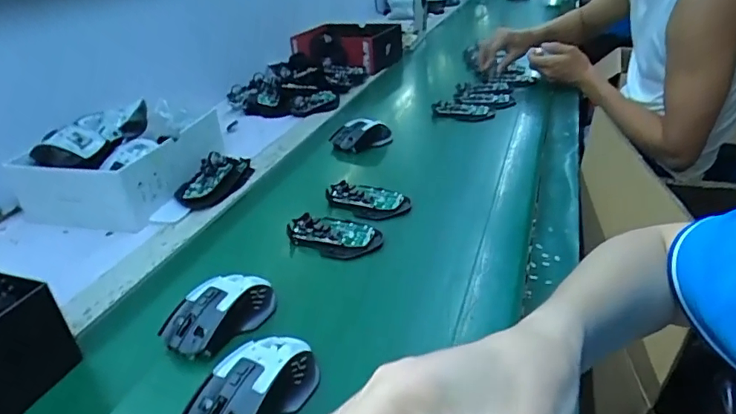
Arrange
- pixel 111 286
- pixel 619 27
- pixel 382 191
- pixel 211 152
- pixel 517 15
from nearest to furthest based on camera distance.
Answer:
1. pixel 111 286
2. pixel 382 191
3. pixel 211 152
4. pixel 619 27
5. pixel 517 15

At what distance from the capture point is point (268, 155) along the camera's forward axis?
843mm

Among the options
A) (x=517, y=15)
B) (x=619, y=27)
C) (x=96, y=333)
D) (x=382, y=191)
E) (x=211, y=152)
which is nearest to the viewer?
(x=96, y=333)

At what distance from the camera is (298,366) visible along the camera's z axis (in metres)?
0.41

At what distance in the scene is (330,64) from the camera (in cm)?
119.2

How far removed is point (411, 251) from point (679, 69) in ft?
1.97

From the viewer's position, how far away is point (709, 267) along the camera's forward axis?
29.5cm

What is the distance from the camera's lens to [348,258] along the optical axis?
1.853ft

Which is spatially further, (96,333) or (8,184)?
(8,184)

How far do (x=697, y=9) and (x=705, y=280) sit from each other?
2.195 ft

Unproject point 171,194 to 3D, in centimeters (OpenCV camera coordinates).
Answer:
(-28.0, -1.7, 71.7)

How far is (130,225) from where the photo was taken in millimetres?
658

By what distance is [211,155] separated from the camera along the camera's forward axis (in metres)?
0.76

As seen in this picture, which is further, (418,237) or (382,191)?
(382,191)

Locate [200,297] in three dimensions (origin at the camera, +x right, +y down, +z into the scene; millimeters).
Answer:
(-157, 85, 470)

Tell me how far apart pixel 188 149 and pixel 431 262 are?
41.8 centimetres

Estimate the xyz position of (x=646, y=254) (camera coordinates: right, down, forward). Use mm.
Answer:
(183, 31, 330)

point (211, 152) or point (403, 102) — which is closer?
point (211, 152)

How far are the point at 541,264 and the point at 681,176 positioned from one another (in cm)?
57.2

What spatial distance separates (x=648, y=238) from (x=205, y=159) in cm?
61.6

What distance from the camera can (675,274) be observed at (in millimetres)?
316

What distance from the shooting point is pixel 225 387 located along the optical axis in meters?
0.38

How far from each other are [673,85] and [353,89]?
24.49 inches
